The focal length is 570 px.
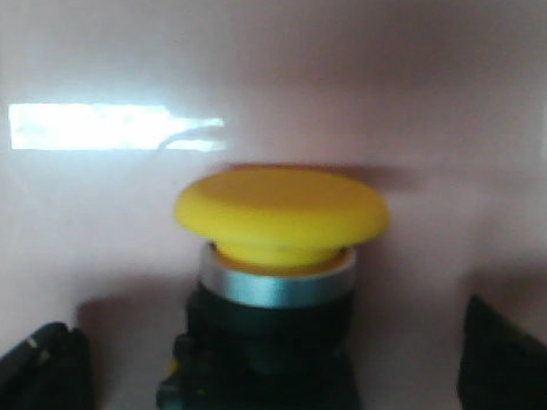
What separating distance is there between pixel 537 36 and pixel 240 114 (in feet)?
0.214

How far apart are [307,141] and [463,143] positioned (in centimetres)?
3.4

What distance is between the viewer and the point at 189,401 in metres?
0.103

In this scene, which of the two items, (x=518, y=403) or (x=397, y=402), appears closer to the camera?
(x=518, y=403)

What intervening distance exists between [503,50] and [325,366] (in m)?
0.076

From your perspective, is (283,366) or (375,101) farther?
(375,101)

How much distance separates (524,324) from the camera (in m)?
0.135

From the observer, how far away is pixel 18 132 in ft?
0.408

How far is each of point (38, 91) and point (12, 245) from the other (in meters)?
0.035

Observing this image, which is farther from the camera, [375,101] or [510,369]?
[375,101]

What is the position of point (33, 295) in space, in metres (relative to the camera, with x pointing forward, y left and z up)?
(0.131, 0.055, -0.021)

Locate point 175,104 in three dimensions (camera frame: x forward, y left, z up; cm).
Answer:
(12.4, 2.1, 2.2)

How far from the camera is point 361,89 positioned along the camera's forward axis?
0.125m

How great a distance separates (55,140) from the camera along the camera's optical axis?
12.5 centimetres

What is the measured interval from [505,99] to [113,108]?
85 millimetres

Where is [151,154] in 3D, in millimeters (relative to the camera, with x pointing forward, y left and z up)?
(126, 27, 11)

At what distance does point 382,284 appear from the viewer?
132 mm

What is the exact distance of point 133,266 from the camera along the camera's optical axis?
130mm

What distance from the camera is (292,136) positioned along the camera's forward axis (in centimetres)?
12.6

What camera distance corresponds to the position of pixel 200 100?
0.124 meters

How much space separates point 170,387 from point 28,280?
47mm
